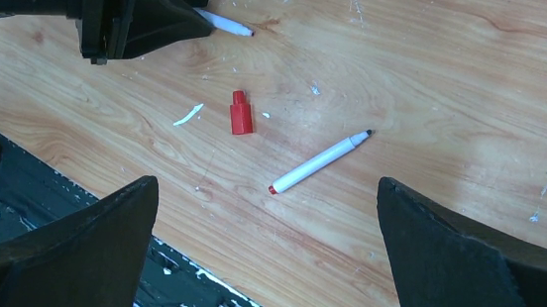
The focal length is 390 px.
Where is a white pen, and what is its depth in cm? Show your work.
Position in the image: (346, 146)
Opposite edges: (269, 191), (371, 130)
Apparent size = √((371 − 269)² + (191 − 130)²) = 119 px
Real size ≈ 8.6 cm
Distance = focal length × real size / apparent size = 390 × 8.6 / 119 = 28.2 cm
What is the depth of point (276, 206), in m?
0.29
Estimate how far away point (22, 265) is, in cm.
6.9
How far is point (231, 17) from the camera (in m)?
0.32
